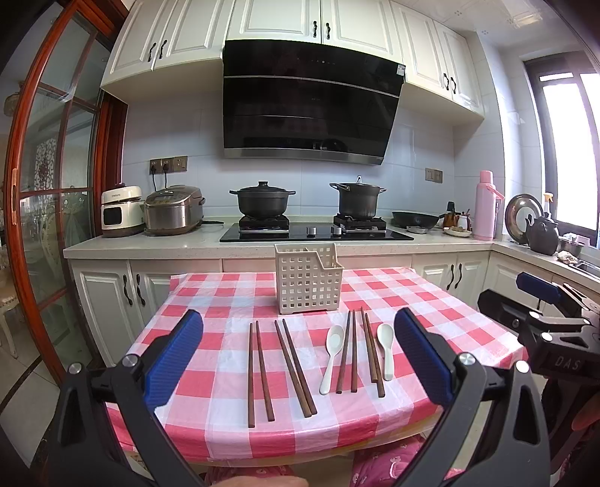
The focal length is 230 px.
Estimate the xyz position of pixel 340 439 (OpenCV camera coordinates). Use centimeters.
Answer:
(5.5, 25.6, 22.6)

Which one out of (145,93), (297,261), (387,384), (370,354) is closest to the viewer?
(387,384)

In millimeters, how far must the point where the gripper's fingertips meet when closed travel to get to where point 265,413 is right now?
224

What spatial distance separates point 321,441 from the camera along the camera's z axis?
0.723 feet

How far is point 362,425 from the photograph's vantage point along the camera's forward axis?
0.230 meters

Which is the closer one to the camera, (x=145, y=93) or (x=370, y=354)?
(x=370, y=354)

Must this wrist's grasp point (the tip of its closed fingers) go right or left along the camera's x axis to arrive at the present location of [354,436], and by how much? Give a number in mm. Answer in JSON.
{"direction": "right", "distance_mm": 75}

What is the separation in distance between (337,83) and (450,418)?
4.058 feet

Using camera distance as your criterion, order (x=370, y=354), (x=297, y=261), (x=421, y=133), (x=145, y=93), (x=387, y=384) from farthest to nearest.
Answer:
(x=421, y=133)
(x=145, y=93)
(x=297, y=261)
(x=370, y=354)
(x=387, y=384)

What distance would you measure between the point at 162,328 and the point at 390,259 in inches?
31.40

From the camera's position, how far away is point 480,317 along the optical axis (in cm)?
44.1

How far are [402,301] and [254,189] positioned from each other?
0.722m

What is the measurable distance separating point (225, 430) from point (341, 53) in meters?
1.330

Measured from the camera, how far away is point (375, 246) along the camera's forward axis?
0.820 meters

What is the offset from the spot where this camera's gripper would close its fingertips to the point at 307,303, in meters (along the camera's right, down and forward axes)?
(0.019, 0.095, 0.391)

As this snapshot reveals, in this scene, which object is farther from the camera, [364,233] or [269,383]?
[364,233]

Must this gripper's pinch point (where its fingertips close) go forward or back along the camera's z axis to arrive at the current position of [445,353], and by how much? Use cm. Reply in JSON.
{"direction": "back", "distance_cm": 5.8}

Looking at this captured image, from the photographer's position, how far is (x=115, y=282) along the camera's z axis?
28.01 inches

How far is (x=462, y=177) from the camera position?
138.7 cm

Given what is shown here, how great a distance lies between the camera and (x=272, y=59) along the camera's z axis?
0.807 meters

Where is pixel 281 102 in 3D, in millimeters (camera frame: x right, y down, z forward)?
(-89, -707, 973)

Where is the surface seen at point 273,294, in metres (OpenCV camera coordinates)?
(-0.070, 0.131, 0.620)

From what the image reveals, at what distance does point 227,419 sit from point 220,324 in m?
0.247

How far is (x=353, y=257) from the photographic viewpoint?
0.823 m

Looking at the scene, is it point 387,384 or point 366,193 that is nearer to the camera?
point 387,384

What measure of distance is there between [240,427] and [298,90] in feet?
4.002

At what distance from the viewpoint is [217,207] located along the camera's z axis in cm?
128.3
